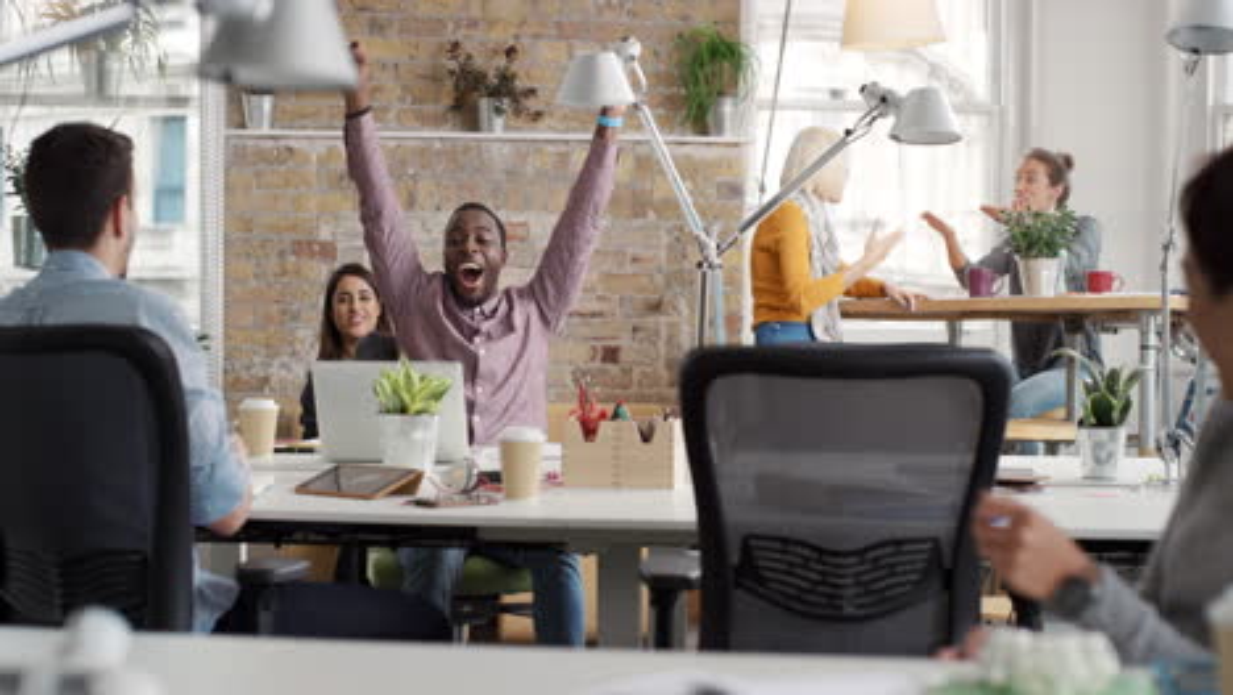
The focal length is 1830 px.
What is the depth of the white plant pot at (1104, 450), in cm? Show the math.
Opposite edges: (1101, 427), (1101, 481)
Real span ≈ 10.4 cm
Apparent span = 481 − 427 = 54 px
Depth = focal length × real span / apparent span = 1830 × 10.4 / 54 = 352.4 cm
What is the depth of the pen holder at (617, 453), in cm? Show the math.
Opposite edges: (560, 455), (686, 455)
Real span ≈ 22.5 cm
Apparent span = 686 − 560 = 126 px
Depth = focal length × real span / apparent span = 1830 × 22.5 / 126 = 326.8 cm
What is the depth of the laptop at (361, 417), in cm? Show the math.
Opposite edges: (316, 411), (467, 411)
Real span ≈ 29.7 cm
Apparent span = 467 − 316 = 151 px
Depth = focal length × real span / apparent span = 1830 × 29.7 / 151 = 359.9 cm
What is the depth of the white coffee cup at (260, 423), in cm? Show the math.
Opposite edges: (257, 396), (257, 458)
Real span ≈ 12.9 cm
Apparent span = 458 − 396 = 62 px
Depth = focal length × real span / apparent span = 1830 × 12.9 / 62 = 380.8 cm
